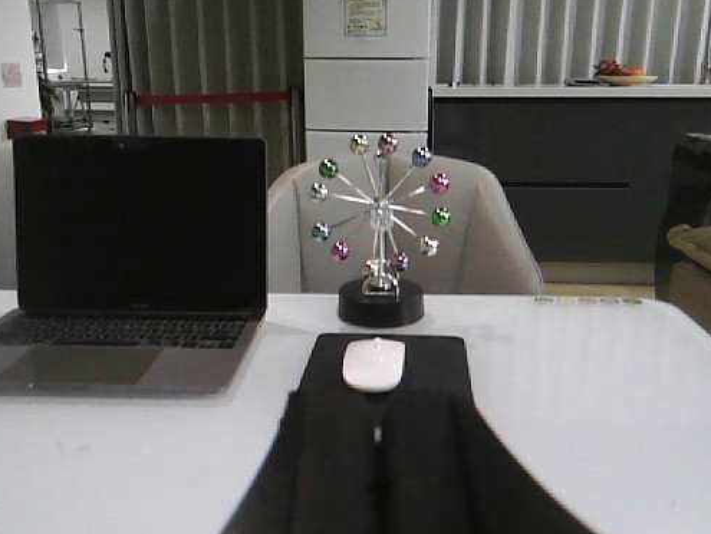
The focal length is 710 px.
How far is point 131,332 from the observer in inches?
30.46

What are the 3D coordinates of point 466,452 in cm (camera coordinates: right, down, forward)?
(1.5, 2.6, 9.8)

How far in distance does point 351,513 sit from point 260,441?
50.8 centimetres

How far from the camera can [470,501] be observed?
8.8 centimetres

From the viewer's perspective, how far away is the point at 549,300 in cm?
90.0

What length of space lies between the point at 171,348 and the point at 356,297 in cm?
21.5

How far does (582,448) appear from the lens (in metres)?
0.56

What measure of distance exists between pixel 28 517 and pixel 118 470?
6.9 centimetres

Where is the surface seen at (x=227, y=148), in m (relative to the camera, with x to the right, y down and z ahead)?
(-0.148, -0.137, 0.819)

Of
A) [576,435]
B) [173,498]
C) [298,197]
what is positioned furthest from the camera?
[298,197]

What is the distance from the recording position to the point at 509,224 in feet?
3.27

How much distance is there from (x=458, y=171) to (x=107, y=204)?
0.50 m

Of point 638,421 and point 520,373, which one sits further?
point 520,373

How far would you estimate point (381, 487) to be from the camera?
3.64 inches

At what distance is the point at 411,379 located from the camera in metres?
0.68

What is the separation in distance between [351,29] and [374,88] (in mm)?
268

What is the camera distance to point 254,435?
0.58 metres

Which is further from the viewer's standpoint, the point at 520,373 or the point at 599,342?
the point at 599,342

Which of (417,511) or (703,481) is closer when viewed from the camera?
(417,511)

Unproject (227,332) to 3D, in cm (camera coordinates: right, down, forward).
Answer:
(-13.9, 7.1, 77.3)

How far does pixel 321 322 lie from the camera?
83.0 cm

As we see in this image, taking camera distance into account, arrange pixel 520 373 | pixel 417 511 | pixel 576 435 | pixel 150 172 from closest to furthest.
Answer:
pixel 417 511
pixel 576 435
pixel 520 373
pixel 150 172

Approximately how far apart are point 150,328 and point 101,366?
101 mm
